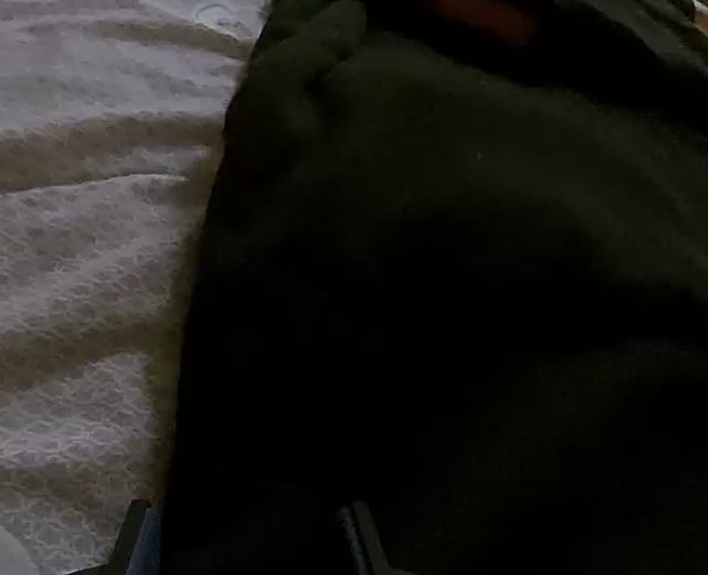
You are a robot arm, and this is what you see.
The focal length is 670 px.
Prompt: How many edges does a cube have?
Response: A cube has twelve edges.

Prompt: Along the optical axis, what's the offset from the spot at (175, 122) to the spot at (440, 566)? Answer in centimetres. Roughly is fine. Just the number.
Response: -6

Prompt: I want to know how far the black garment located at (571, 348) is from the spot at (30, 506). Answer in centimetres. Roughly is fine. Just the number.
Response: 12

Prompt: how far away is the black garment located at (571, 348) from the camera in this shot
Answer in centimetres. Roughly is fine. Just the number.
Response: 15

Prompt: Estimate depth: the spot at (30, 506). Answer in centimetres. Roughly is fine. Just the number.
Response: 10

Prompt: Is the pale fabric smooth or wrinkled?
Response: The pale fabric is wrinkled.

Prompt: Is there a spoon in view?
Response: No, there is no spoon in view.

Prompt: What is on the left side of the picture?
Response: It is a pale, patterned fabric that looks like a bed sheet.

